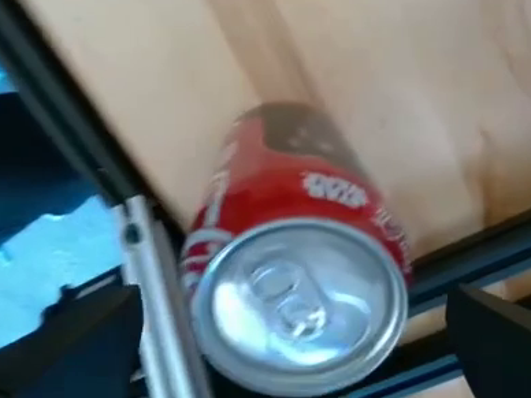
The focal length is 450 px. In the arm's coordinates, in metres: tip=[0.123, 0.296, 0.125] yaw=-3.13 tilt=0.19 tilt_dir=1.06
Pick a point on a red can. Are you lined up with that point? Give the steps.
Red can: pixel (294, 304)
Spot straight below the gripper: (306, 299)
Error right in the image: about -0.002 m
Error up in the image: about -0.002 m
Image right, in the arm's axes = (cos(yaw), sin(yaw)) = (cos(-3.13), sin(-3.13)) = (-1.000, -0.012)
Image up, in the arm's axes = (-sin(yaw), cos(yaw)) = (0.012, -1.000)
Move = error right * image right + error up * image up = -0.002 * (-1.000, -0.012) + (-0.002) * (0.012, -1.000) = (0.002, 0.002) m
Goal = tip + move = (0.123, 0.296) + (0.002, 0.002) = (0.125, 0.298) m
Distance to move = sqrt(0.002^2 + 0.002^2) = 0.003 m
Lined up (within 0.02 m)? 0.003 < 0.02, so yes
